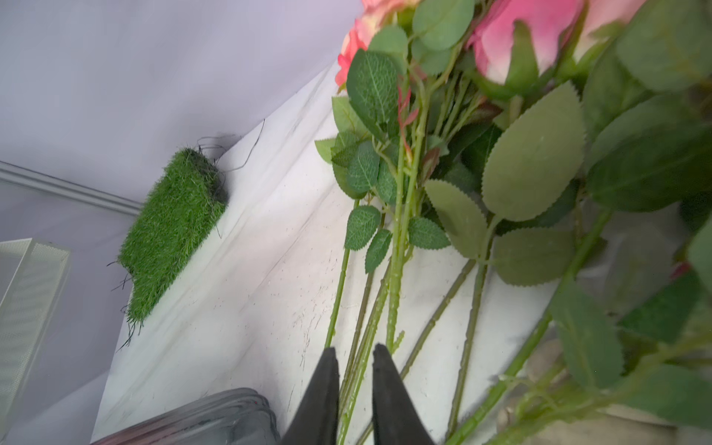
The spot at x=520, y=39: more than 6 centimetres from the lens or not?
Yep

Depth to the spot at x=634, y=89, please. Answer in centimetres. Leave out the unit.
12

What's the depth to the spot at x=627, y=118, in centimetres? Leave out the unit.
12

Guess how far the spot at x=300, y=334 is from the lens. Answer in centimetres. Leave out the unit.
25

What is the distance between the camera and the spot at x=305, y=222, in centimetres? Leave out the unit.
30

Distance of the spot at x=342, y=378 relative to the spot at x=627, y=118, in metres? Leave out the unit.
0.24

